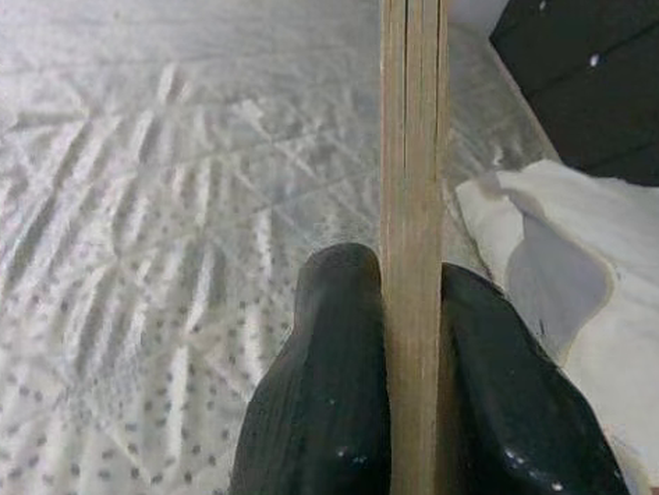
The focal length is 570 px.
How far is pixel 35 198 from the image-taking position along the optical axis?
55.0cm

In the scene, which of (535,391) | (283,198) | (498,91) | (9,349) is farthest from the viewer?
(498,91)

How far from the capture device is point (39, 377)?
0.434 metres

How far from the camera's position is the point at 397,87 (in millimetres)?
84

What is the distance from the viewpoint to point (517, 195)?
2.298ft

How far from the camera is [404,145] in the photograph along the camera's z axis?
83 millimetres

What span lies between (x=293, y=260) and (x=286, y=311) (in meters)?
0.075

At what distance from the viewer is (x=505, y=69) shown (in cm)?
129.5

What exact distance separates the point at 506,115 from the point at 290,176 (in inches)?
23.31

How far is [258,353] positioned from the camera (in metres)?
0.518

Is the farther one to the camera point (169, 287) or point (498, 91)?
point (498, 91)

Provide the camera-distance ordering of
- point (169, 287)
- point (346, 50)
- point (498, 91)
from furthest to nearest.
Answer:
point (498, 91)
point (346, 50)
point (169, 287)

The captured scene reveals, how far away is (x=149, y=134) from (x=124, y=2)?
1.051 ft

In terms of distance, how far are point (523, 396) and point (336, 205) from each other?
2.147 ft

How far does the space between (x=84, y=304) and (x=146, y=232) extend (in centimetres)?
10.6

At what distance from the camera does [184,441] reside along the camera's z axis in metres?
0.437

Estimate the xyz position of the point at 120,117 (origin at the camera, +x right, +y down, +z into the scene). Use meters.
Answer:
(-0.243, -0.152, 0.677)

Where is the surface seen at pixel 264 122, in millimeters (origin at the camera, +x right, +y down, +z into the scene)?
(-89, -172, 782)

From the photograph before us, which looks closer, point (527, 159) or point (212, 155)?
point (212, 155)

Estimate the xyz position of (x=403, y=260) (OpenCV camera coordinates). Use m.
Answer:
(0.010, 0.002, 0.079)

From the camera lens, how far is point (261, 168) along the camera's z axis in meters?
0.711

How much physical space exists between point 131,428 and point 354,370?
16.29 inches
